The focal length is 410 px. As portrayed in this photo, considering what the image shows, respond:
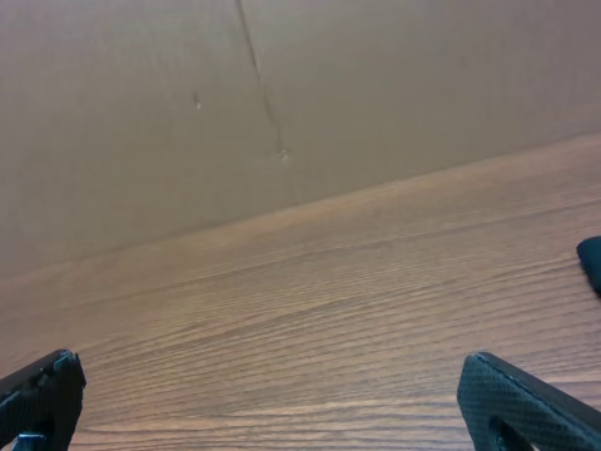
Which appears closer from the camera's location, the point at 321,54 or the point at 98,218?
the point at 321,54

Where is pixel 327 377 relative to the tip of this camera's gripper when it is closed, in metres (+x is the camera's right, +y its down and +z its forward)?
(0.028, 0.087, 0.232)

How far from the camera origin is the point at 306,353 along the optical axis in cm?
35.6

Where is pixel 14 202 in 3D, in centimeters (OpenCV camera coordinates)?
(-51.0, -4.1, 68.4)

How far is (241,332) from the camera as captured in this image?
16.04 inches

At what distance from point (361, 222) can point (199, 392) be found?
0.964 feet

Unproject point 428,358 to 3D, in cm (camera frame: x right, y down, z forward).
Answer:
(9.7, 10.1, 31.6)

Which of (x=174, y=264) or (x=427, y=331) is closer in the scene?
(x=427, y=331)

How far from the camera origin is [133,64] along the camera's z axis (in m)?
0.559

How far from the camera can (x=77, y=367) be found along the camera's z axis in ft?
0.297

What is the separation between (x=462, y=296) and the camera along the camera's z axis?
1.203 ft

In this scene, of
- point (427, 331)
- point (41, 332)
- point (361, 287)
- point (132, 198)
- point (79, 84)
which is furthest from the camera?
point (132, 198)

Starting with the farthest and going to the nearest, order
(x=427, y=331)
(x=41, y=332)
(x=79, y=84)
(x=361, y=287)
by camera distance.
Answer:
1. (x=79, y=84)
2. (x=41, y=332)
3. (x=361, y=287)
4. (x=427, y=331)

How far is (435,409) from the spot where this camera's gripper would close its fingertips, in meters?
0.225

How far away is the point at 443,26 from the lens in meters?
0.520

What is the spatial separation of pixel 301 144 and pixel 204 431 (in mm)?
408

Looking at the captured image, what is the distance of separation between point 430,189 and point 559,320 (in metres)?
0.275

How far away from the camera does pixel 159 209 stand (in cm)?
66.8

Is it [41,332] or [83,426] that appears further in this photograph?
[41,332]

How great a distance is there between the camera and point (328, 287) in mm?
433

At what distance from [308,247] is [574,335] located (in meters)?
0.289

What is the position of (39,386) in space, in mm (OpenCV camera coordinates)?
(-51, 31, 75)

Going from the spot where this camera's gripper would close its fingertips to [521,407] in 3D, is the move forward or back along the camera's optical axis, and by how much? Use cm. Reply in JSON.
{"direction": "back", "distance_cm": 1.8}

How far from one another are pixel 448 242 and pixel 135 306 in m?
0.388

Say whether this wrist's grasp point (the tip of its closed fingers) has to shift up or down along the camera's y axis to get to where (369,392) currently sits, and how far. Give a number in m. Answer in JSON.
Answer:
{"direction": "down", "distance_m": 0.089}

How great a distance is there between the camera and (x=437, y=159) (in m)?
0.599
